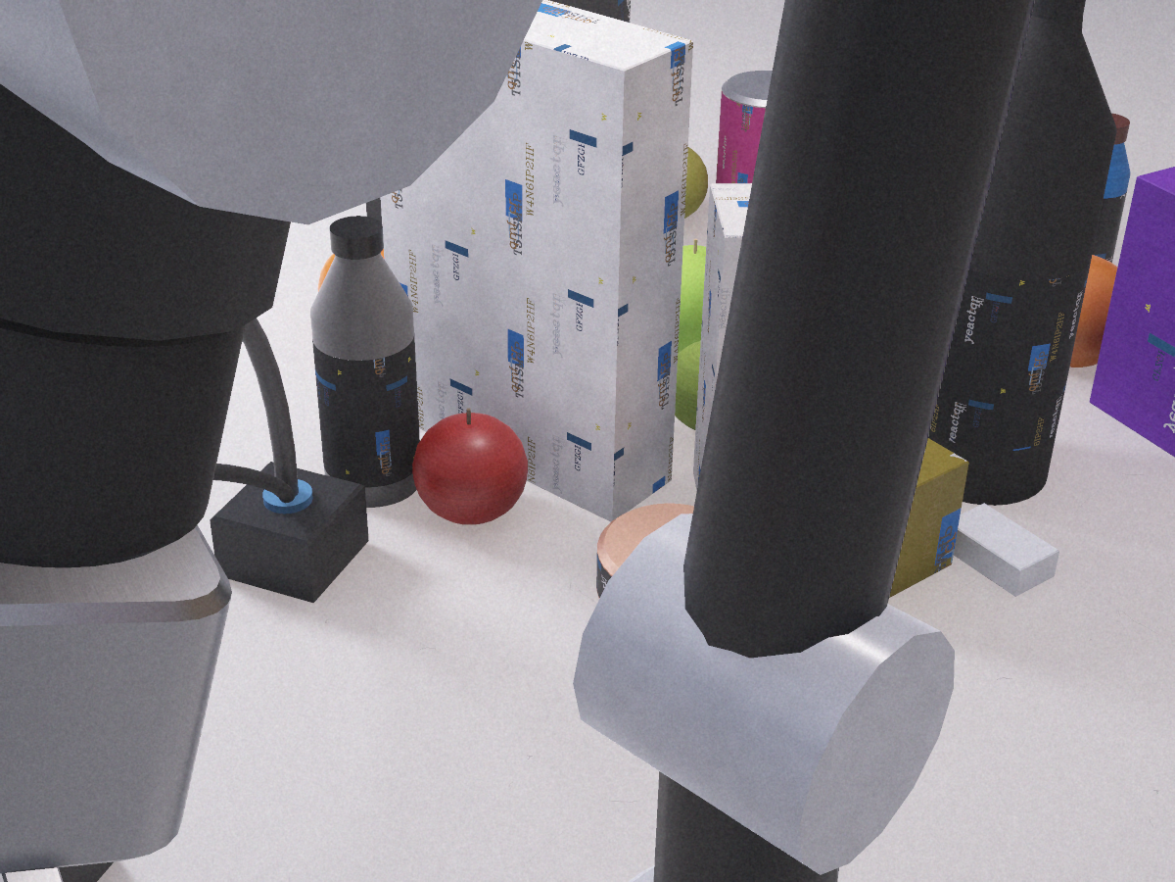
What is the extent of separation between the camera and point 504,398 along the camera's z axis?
100.4 centimetres

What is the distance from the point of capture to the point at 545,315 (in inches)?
37.33

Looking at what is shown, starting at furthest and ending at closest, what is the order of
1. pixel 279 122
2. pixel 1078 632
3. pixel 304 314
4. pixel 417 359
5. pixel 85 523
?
pixel 304 314 > pixel 417 359 > pixel 1078 632 > pixel 85 523 > pixel 279 122

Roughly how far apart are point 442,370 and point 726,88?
40.8 centimetres

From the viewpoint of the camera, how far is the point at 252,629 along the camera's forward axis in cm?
90.0

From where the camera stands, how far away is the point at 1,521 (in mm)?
270

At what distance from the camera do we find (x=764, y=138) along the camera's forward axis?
50.7 cm

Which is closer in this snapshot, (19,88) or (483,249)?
(19,88)

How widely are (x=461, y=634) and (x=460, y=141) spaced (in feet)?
0.92

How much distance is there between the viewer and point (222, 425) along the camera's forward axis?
0.30m

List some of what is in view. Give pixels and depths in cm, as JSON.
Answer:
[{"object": "block", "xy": [1004, 550], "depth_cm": 93.7}, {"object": "bottle", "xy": [1028, 267], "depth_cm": 92.1}]

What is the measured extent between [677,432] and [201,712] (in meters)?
0.79

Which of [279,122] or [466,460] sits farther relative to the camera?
[466,460]

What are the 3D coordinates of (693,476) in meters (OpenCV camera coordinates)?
(0.067, 0.023, 1.031)

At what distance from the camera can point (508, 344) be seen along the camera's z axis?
0.98 meters

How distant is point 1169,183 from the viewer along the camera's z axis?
1012mm

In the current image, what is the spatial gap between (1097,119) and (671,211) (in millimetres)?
236

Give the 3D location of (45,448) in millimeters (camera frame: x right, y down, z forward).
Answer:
(-88, 1, 267)
